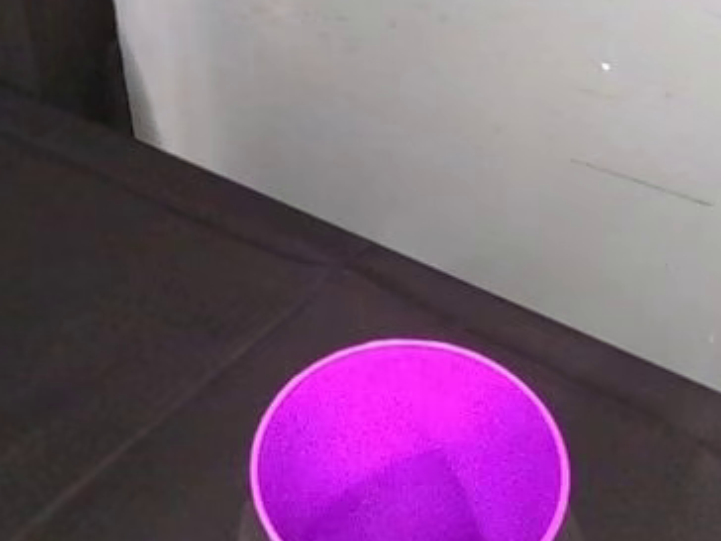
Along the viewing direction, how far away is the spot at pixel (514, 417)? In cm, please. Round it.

roughly 17cm

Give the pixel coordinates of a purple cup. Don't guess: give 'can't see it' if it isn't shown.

(407, 512)

